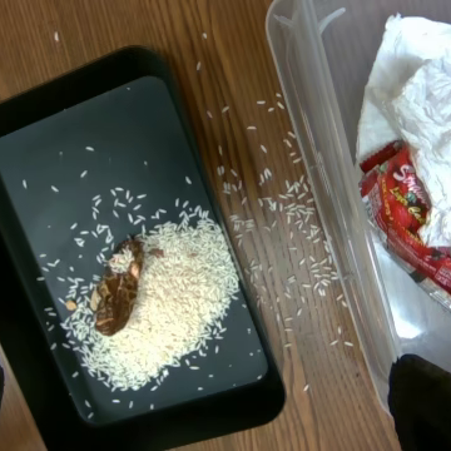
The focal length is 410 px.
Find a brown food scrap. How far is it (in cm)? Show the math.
Position in the image: (117, 290)
Edge pixels: (99, 330), (141, 245)
Apparent span = sqrt((141 - 99)^2 + (330 - 245)^2) = 95 px
Physical span ≈ 6.9 cm
Distance from the camera = focal length * physical span / apparent span = 410 * 6.9 / 95 = 29.8 cm
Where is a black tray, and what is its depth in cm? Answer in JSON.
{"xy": [109, 108], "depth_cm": 29.6}
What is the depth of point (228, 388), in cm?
32.2
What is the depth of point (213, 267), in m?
0.306
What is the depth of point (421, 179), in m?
0.253
